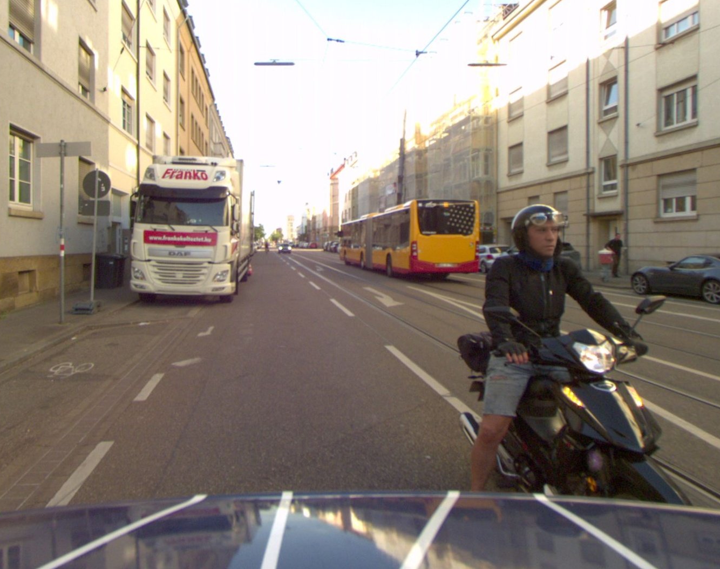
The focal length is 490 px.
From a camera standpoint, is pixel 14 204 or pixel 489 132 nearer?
pixel 14 204

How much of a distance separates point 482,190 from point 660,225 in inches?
539

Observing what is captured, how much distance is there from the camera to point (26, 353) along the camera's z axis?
649 centimetres

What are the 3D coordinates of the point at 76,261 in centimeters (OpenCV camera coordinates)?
(-783, -60, 1244)

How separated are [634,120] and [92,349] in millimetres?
21821

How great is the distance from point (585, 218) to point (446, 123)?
580 inches

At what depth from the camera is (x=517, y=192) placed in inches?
1190

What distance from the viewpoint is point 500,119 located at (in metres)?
32.0

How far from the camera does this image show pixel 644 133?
20760 mm

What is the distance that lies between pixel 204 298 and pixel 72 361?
4.77m

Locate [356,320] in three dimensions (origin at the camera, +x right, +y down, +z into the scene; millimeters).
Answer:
(-179, 732, 10384)

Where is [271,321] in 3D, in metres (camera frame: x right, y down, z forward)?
(-1.93, 0.76, 10.17)

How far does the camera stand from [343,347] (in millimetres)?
7755

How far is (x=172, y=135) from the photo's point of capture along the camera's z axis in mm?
25566

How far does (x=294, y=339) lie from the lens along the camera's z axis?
8344 mm

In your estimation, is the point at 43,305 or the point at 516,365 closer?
the point at 516,365

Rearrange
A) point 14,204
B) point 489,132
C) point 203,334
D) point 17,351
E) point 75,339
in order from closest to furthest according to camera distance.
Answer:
point 17,351 < point 75,339 < point 203,334 < point 14,204 < point 489,132

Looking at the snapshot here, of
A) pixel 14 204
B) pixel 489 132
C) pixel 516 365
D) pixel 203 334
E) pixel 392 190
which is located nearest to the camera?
pixel 516 365

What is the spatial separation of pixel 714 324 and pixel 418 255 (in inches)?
329

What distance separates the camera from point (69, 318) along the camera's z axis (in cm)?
941

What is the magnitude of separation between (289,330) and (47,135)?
7.58 m

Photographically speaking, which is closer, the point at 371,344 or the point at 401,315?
the point at 371,344

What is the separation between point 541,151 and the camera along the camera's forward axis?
27.7m
